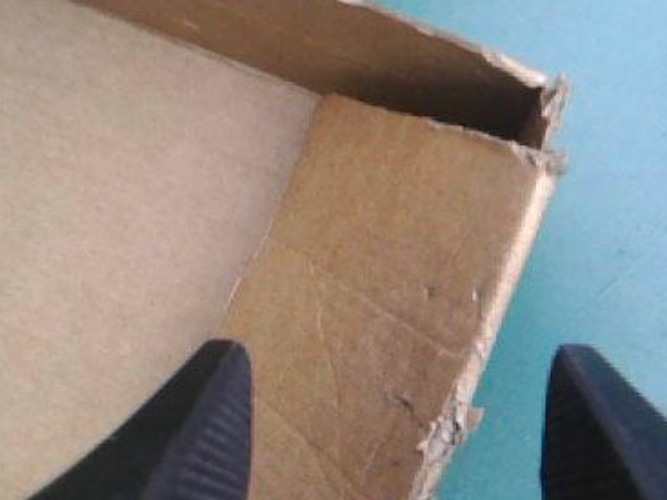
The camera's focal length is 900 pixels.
Operator: Measure the straight-line distance from the surface at (x=618, y=290) to the surface at (x=237, y=184).
[A] 18.9cm [B] 42.2cm [C] 12.7cm [D] 28.3cm
Robot: C
Operator: Measure the straight-line distance from the surface at (x=8, y=382) to the surface at (x=635, y=460).
[A] 40.4cm [B] 65.0cm [C] 25.2cm [D] 15.7cm
Robot: C
Operator: Measure the straight-line distance from the surface at (x=631, y=315) to the surface at (x=502, y=422).
[A] 9.3cm [B] 3.1cm [C] 5.3cm
Robot: C
Operator: Need depth of the surface at (x=502, y=422) from the camera.
[A] 62.0cm [B] 29.0cm
Robot: B
Operator: Find the depth of the surface at (x=635, y=460).
[A] 8.9cm [B] 5.2cm
Robot: A
